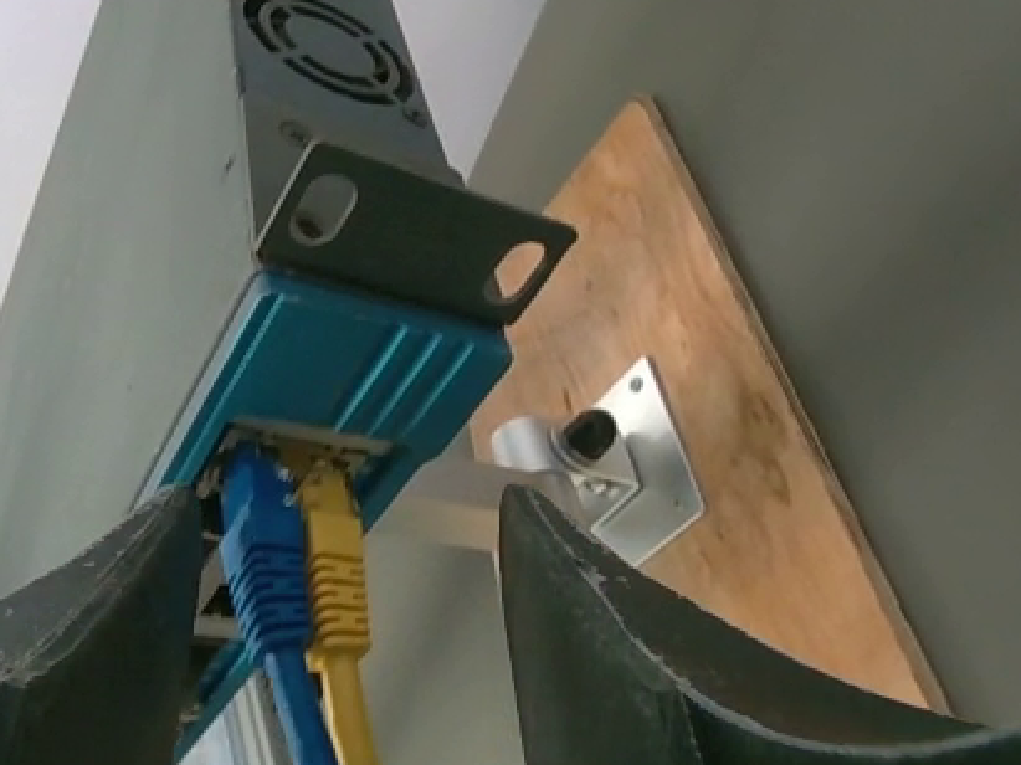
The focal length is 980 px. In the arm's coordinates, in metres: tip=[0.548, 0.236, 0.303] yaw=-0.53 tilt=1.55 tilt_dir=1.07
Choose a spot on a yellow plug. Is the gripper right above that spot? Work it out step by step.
Yellow plug: pixel (331, 560)
Spot straight below the gripper: right of the picture
Offset right in the picture ~ -0.008 m
Offset up in the picture ~ -0.006 m
Picture right, in the arm's axes = (cos(yaw), sin(yaw)) = (cos(-0.53), sin(-0.53)) = (0.863, -0.506)
Picture up, in the arm's axes = (-sin(yaw), cos(yaw)) = (0.506, 0.863)
Move = offset right * picture right + offset up * picture up = -0.008 * (0.863, -0.506) + (-0.006) * (0.506, 0.863) = (-0.010, -0.001) m
Target = tip + move = (0.548, 0.236) + (-0.010, -0.001) = (0.538, 0.235) m
Distance to move = sqrt((-0.010)**2 + (-0.001)**2) = 0.010 m
Lined up (within 0.02 m)? 0.010 < 0.02, so yes
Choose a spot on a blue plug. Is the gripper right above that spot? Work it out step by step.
Blue plug: pixel (259, 530)
Spot straight below the gripper: right of the picture
Offset right in the picture ~ -0.009 m
Offset up in the picture ~ -0.004 m
Picture right, in the arm's axes = (cos(yaw), sin(yaw)) = (cos(-0.53), sin(-0.53)) = (0.863, -0.506)
Picture up, in the arm's axes = (-sin(yaw), cos(yaw)) = (0.506, 0.863)
Move = offset right * picture right + offset up * picture up = -0.009 * (0.863, -0.506) + (-0.004) * (0.506, 0.863) = (-0.010, 0.001) m
Target = tip + move = (0.548, 0.236) + (-0.010, 0.001) = (0.538, 0.237) m
Distance to move = sqrt((-0.010)**2 + 0.001**2) = 0.010 m
Lined up (within 0.02 m)? 0.010 < 0.02, so yes
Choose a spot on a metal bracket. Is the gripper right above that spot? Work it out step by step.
Metal bracket: pixel (612, 455)
Spot straight below the gripper: right of the picture
Offset right in the picture ~ -0.183 m
Offset up in the picture ~ 0.190 m
Picture right, in the arm's axes = (cos(yaw), sin(yaw)) = (cos(-0.53), sin(-0.53)) = (0.863, -0.506)
Picture up, in the arm's axes = (-sin(yaw), cos(yaw)) = (0.506, 0.863)
Move = offset right * picture right + offset up * picture up = -0.183 * (0.863, -0.506) + 0.190 * (0.506, 0.863) = (-0.062, 0.257) m
Target = tip + move = (0.548, 0.236) + (-0.062, 0.257) = (0.486, 0.493) m
Distance to move = sqrt((-0.062)**2 + 0.257**2) = 0.264 m
Lined up (within 0.02 m)? 0.264 >= 0.02, so no
